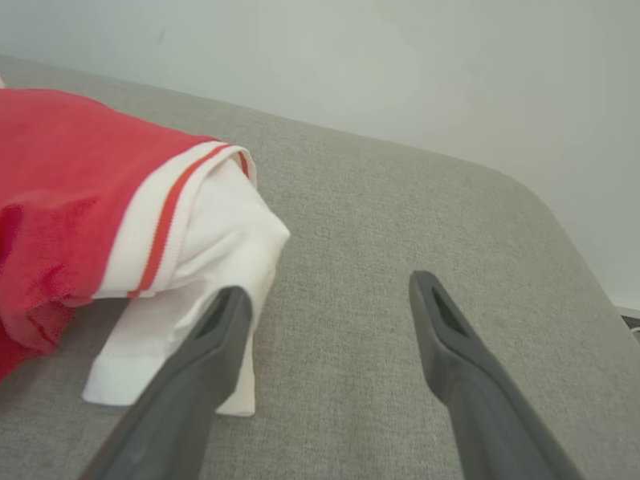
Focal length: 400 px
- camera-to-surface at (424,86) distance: 47.7 centimetres
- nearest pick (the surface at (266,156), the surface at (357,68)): The surface at (266,156)
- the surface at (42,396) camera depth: 14.9 centimetres
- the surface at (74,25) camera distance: 47.2 centimetres
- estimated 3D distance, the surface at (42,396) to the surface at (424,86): 47.0 centimetres
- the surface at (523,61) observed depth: 44.6 centimetres
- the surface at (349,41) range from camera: 45.4 centimetres
